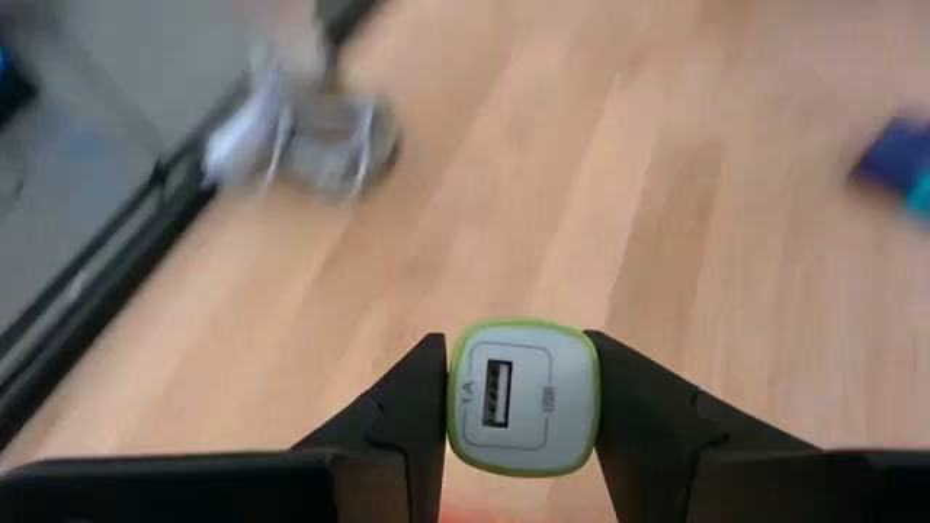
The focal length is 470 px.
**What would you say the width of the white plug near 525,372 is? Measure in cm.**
2.8 cm

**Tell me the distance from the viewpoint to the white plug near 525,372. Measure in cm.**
8.8 cm

